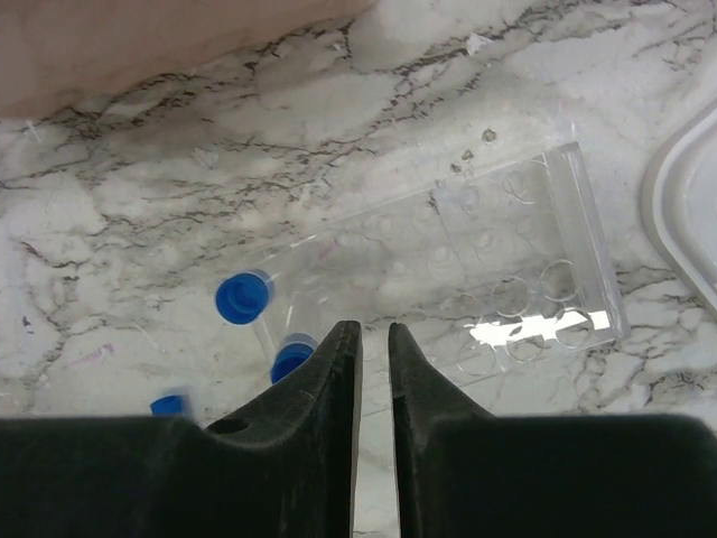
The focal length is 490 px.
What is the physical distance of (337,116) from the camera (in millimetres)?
204

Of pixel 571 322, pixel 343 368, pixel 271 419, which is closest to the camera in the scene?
pixel 271 419

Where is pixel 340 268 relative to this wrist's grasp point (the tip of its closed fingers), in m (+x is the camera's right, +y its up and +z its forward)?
(-0.013, 0.020, 0.065)

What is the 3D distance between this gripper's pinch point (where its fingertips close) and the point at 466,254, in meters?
0.077

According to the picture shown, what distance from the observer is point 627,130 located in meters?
0.194

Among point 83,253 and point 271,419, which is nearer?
point 271,419

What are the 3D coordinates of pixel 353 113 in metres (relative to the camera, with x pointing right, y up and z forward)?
(-0.002, 0.065, 0.203)

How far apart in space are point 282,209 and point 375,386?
8.9 centimetres

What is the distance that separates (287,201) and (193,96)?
5.8 centimetres

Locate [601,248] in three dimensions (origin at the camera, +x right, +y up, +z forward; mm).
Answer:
(105, 9, 202)

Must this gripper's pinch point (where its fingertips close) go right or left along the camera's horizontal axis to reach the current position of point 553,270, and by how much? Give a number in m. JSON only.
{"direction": "right", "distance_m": 0.080}

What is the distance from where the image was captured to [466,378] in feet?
0.710

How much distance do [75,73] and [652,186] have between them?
0.240 m

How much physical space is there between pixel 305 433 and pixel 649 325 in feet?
0.632

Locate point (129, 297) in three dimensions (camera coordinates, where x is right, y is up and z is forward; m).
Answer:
(-0.103, -0.013, 0.225)

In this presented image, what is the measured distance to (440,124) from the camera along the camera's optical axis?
7.90 inches

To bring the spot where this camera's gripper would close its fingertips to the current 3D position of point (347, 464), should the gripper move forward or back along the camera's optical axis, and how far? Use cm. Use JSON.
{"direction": "back", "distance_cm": 4.2}

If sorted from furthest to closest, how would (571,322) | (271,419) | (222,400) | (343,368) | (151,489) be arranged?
(222,400), (571,322), (343,368), (271,419), (151,489)

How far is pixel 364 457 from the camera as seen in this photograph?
0.746 feet

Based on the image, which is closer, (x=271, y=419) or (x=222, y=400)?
(x=271, y=419)

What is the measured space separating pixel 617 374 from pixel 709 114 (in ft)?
0.377

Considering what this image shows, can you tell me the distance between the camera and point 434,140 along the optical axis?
0.202m

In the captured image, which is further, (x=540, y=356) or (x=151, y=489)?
(x=540, y=356)

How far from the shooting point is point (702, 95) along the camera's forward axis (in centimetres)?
18.9

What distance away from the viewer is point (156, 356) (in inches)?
9.00

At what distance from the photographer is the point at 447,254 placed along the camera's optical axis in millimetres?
209

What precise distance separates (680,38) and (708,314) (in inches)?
4.60
